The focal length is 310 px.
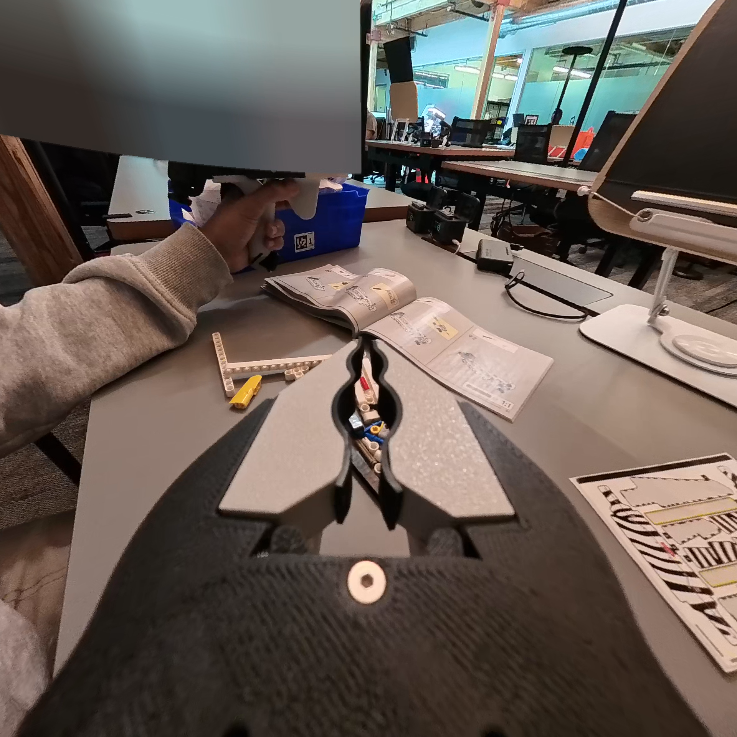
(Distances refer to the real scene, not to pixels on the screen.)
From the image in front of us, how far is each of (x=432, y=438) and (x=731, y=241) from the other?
35.5cm

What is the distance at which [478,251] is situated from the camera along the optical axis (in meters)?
0.605

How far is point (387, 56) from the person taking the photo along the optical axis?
2.228 metres

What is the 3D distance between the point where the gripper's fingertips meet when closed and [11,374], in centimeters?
28.2

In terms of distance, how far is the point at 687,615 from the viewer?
0.538ft

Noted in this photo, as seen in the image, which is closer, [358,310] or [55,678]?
[55,678]

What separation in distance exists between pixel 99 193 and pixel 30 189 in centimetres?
57.1

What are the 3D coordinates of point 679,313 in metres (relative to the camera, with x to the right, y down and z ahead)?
(0.463, -0.081, 0.460)

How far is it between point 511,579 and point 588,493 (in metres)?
0.220

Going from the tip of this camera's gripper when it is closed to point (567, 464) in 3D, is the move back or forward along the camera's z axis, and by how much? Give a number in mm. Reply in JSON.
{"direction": "forward", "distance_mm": 85}

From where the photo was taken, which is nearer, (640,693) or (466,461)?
(640,693)

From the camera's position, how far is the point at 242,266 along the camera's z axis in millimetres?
377

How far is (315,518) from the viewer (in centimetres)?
6.9

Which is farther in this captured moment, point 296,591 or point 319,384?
point 319,384

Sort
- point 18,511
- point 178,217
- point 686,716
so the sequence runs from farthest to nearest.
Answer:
point 18,511, point 178,217, point 686,716

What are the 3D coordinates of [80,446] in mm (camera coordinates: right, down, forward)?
(-954, 258, 1022)

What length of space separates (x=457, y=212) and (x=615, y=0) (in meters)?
7.675

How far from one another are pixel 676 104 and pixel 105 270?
0.554 metres

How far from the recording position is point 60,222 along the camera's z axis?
1.396m

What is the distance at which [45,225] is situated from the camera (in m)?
1.327

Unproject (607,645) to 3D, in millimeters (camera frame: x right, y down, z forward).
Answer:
(36, 41, 46)

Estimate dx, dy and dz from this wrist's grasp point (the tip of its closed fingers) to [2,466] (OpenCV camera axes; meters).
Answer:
(-1.142, 0.321, 0.811)

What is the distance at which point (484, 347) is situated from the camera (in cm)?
35.4

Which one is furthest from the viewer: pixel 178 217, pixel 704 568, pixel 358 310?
pixel 178 217

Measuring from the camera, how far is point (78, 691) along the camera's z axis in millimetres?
42

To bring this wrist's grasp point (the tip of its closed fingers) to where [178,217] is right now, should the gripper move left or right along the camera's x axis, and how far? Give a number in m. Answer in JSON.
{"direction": "left", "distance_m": 0.329}
